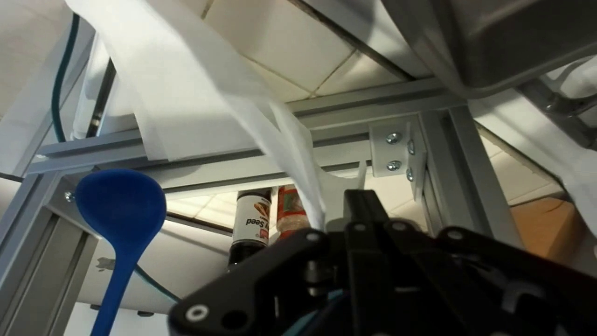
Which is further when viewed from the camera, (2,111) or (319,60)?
(2,111)

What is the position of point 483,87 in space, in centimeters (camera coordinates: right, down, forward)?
(12.1, -5.4, 22.7)

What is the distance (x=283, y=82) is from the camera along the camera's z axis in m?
0.31

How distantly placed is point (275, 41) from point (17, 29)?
5.346 ft

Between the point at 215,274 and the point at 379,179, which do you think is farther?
the point at 215,274

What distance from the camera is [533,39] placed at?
0.717 ft

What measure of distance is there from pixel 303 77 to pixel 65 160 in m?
0.26

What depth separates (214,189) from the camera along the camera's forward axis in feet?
1.18

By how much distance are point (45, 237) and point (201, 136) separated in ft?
0.60

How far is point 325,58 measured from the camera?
0.953 ft

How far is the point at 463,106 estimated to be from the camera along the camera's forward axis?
28.0 centimetres

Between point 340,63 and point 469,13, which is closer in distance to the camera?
point 469,13

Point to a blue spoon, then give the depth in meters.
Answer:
[121, 205], 0.325 meters

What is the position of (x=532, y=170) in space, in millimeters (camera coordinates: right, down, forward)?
(277, 1, 409)

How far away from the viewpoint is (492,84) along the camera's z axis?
0.737ft

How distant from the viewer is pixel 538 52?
214 mm

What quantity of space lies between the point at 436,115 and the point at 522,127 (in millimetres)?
152

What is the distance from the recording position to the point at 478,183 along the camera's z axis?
231mm
